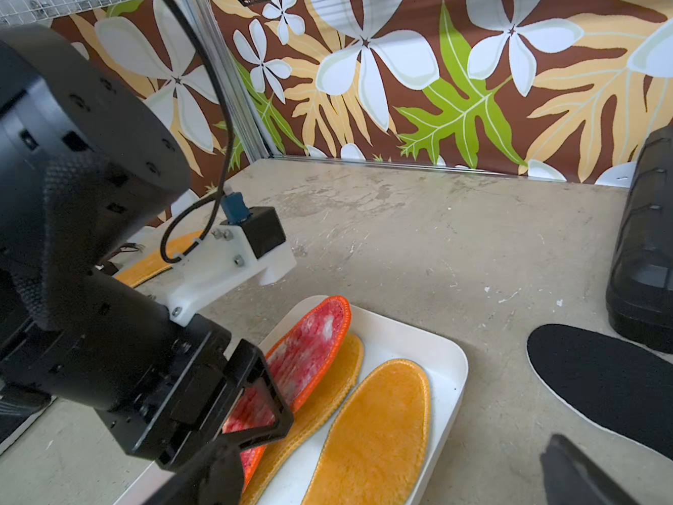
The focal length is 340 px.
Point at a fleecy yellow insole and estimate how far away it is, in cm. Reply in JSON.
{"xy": [372, 457], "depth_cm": 25.7}
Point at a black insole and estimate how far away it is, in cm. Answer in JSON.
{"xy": [628, 390], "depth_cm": 26.2}
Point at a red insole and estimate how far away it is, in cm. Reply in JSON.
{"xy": [301, 356], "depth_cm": 28.8}
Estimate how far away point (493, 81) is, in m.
0.49
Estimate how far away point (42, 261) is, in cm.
12.0
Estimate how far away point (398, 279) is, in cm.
41.2
